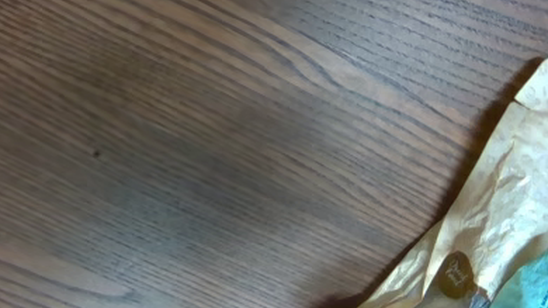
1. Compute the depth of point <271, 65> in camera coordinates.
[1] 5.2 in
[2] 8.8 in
2
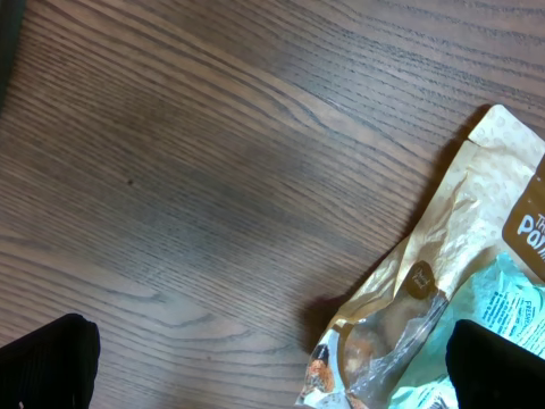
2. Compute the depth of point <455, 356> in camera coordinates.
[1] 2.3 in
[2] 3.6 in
2
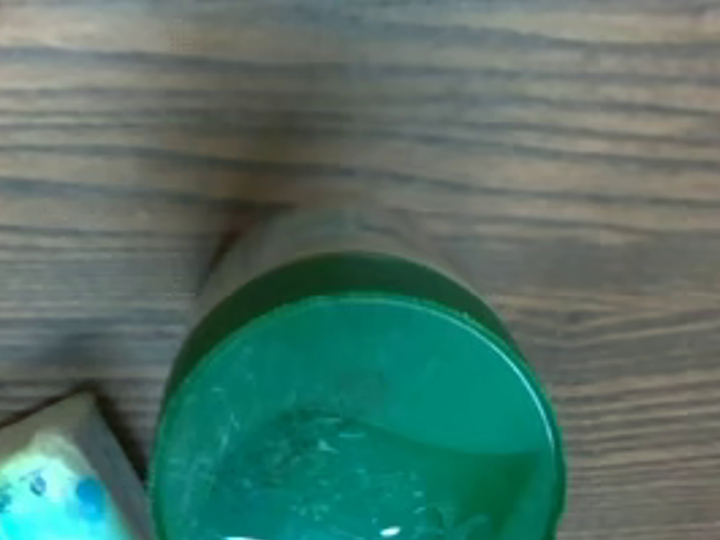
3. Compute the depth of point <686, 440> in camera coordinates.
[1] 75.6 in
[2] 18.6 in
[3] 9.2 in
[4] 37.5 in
3
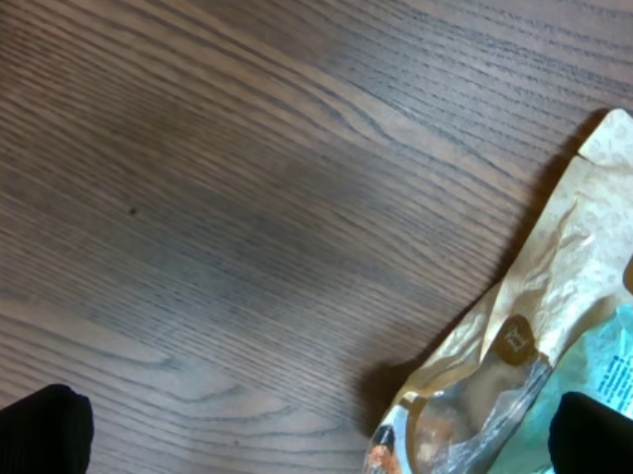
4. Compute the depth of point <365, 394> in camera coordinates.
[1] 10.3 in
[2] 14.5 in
1
